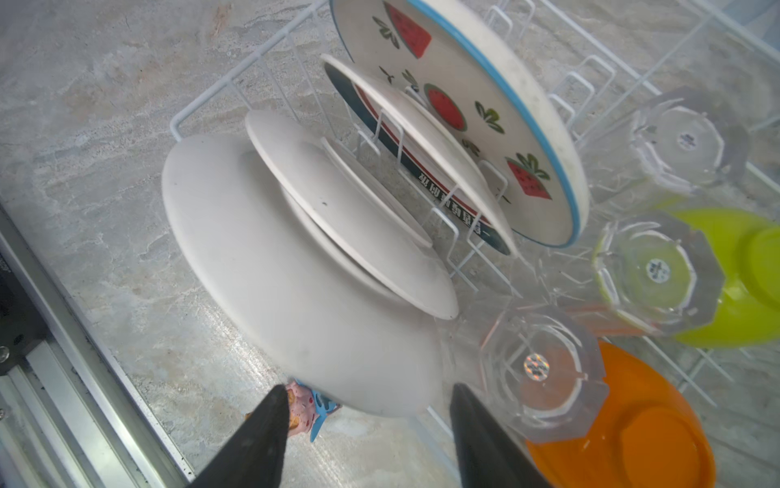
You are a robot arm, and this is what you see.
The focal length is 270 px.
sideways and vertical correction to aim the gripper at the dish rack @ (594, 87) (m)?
Right 0.258 metres and up 0.097 metres

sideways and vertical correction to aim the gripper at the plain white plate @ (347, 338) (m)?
Left 0.007 metres and up 0.011 metres

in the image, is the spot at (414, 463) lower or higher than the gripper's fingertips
Lower

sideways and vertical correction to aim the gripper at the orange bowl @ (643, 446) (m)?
Right 0.169 metres and down 0.090 metres

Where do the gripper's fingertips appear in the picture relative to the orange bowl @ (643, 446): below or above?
Above

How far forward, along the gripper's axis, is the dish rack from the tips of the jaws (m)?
0.284 metres

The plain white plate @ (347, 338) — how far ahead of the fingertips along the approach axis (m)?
0.017 metres

